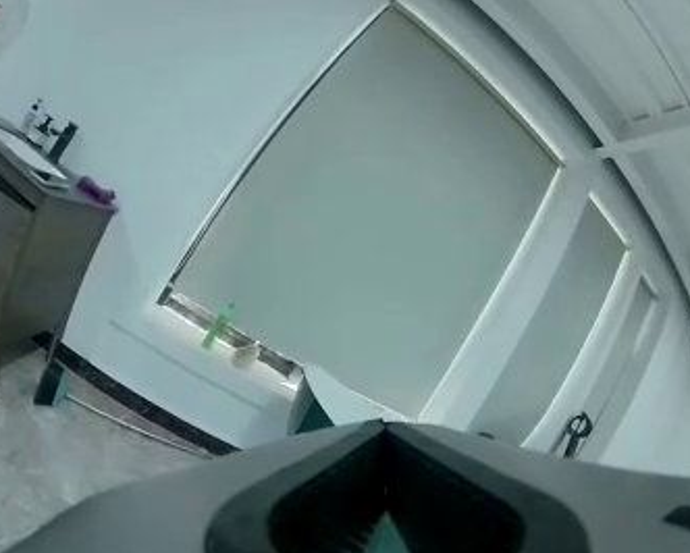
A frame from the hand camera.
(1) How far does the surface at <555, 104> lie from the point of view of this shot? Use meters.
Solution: Its depth is about 1.633 m.
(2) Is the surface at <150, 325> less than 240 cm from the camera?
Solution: Yes.
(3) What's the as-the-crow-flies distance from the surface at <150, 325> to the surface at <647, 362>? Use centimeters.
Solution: 377.4 cm or so.
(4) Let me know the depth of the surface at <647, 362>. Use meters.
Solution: I'd estimate 2.104 m.
